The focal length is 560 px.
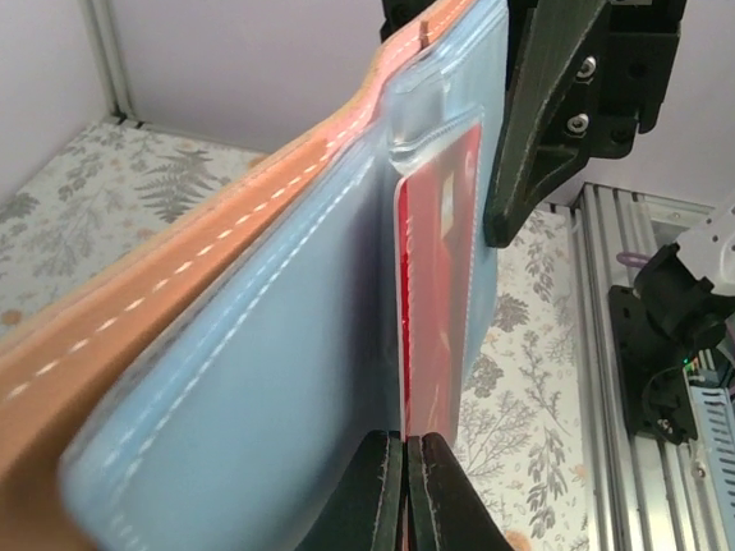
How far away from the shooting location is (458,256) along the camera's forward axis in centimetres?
11.5

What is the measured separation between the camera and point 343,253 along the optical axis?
8.5cm

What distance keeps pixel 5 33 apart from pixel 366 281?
738mm

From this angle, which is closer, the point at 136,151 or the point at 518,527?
the point at 518,527

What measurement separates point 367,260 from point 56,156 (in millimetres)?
804

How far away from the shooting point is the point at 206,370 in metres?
0.063

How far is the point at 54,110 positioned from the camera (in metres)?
0.749

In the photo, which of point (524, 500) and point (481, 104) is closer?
point (481, 104)

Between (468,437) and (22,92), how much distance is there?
660 millimetres

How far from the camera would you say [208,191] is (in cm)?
74.0

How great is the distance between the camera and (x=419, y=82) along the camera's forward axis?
0.315 feet

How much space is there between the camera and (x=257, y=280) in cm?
6.9

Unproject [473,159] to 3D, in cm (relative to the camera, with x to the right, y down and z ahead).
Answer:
(2.2, -2.4, 11.2)

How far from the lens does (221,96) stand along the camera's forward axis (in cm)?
83.8

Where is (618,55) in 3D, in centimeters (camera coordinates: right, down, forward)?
(8.8, -7.7, 18.6)

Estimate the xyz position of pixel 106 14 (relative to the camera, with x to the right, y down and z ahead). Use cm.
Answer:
(-36.0, -36.0, 76.8)

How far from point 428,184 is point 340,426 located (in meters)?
0.044

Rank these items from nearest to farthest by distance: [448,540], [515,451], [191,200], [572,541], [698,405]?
[448,540], [572,541], [515,451], [698,405], [191,200]

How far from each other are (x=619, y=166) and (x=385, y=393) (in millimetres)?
799

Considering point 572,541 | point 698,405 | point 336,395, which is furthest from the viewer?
point 698,405

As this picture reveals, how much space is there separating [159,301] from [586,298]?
67.2 cm

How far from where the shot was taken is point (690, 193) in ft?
2.629

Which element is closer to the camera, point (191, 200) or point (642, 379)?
point (642, 379)
